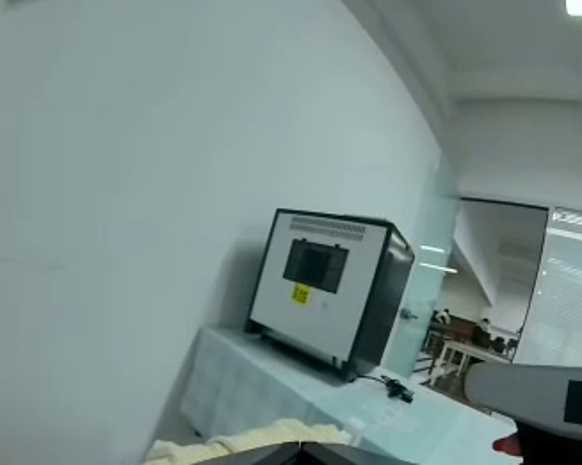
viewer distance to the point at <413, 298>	2029 millimetres
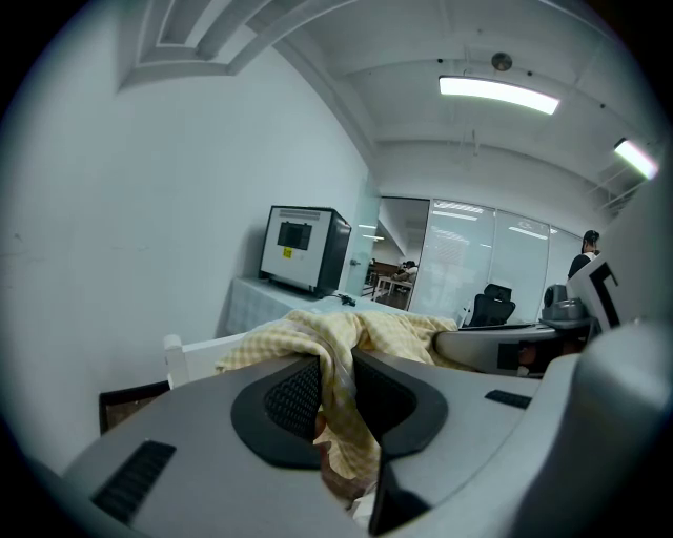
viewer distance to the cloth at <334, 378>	89 millimetres
